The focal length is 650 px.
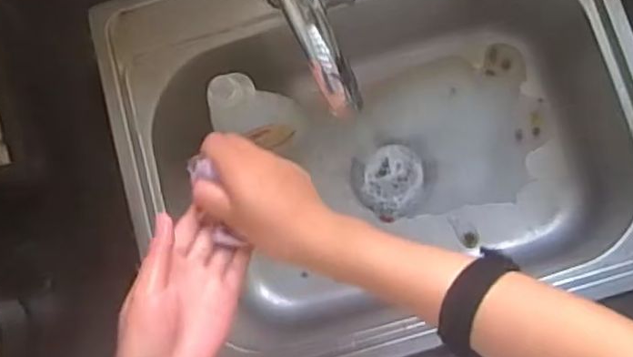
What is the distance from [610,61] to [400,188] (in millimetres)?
307

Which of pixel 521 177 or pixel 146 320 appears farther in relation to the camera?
pixel 521 177

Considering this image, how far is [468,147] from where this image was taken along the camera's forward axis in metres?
0.84

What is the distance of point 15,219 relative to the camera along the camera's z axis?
686mm

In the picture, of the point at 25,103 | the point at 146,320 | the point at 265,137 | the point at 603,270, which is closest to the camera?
the point at 146,320

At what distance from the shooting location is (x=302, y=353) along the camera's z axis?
660 millimetres

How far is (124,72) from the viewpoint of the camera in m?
0.71

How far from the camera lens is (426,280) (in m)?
0.41

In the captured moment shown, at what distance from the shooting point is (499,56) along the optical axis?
833 millimetres

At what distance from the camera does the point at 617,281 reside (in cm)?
61.6

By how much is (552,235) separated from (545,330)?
454mm

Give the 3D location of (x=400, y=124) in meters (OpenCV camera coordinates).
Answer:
(0.112, -0.072, 0.856)

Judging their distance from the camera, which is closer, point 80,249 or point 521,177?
point 80,249

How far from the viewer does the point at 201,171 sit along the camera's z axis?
1.636 ft

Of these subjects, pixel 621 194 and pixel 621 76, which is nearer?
pixel 621 76

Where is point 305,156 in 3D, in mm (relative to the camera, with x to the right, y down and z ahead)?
(-13, -29, 841)

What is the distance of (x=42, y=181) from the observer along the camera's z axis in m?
0.69

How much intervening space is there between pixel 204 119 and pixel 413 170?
0.953 feet

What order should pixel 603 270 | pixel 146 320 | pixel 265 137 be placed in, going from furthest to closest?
1. pixel 265 137
2. pixel 603 270
3. pixel 146 320

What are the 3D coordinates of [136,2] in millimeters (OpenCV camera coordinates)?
(-192, -190, 714)

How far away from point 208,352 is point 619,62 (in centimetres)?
48.3

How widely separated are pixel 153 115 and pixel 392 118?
313mm

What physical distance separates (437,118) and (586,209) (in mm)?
217
